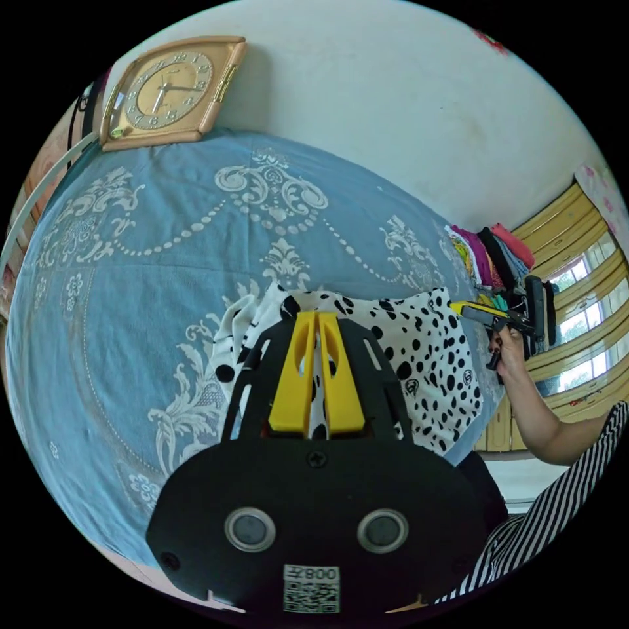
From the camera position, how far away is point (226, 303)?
0.750ft

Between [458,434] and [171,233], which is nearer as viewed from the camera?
[171,233]

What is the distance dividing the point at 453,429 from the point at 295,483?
1.540ft

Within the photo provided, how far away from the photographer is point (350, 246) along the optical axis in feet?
1.24

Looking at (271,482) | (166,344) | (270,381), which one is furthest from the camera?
(166,344)

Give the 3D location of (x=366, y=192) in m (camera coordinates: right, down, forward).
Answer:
(0.163, -0.423, 0.519)

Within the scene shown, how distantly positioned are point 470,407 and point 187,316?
636mm

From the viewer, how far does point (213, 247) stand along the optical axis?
0.810 ft

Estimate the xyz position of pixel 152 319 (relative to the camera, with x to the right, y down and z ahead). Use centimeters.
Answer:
(-21.1, 0.0, 17.7)

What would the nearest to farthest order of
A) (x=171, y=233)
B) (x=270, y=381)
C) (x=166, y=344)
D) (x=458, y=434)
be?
1. (x=270, y=381)
2. (x=166, y=344)
3. (x=171, y=233)
4. (x=458, y=434)

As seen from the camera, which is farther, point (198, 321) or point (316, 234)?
point (316, 234)

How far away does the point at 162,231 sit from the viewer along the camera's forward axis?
214 millimetres

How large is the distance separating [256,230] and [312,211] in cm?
14.9

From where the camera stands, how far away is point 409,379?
0.29 meters

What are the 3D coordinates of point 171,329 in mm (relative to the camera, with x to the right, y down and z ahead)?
(-182, 12, 187)

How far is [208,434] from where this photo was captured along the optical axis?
6.45 inches

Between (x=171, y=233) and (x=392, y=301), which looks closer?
(x=171, y=233)

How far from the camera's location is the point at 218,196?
281 mm

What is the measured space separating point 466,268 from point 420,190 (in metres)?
0.49

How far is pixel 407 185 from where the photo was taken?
732 mm

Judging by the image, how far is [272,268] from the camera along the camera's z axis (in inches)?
10.98

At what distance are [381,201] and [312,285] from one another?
1.605 feet

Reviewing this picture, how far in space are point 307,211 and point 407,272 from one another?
29.7cm
